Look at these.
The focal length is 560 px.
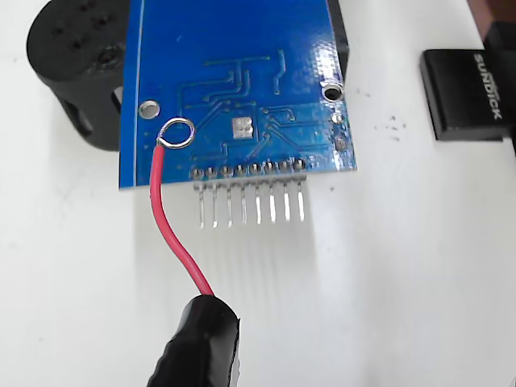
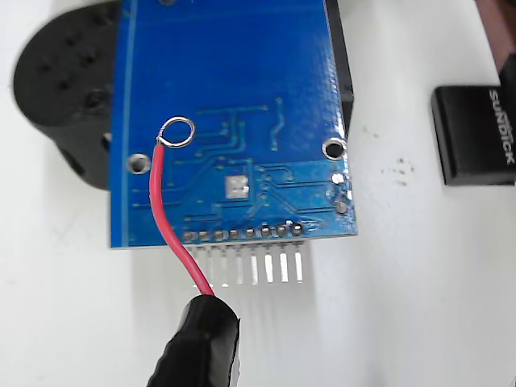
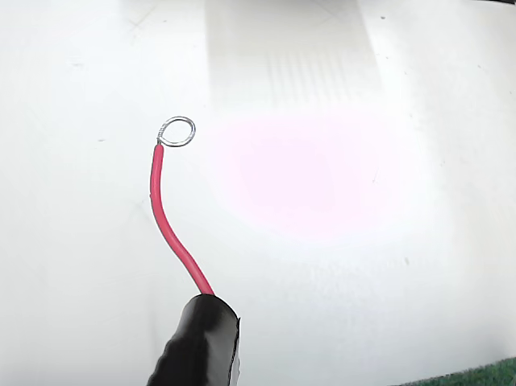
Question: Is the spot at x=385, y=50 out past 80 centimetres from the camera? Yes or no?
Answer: no

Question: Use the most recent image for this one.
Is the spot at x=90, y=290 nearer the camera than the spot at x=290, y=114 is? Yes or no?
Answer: yes

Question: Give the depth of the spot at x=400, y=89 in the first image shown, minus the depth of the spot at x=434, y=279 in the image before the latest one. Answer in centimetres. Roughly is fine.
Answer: 4 centimetres

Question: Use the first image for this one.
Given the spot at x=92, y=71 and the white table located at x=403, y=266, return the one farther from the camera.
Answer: the white table located at x=403, y=266

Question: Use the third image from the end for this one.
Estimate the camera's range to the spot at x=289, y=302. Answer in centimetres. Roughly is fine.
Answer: 26 centimetres

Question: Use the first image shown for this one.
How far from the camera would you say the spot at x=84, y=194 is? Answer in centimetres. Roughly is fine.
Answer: 29 centimetres

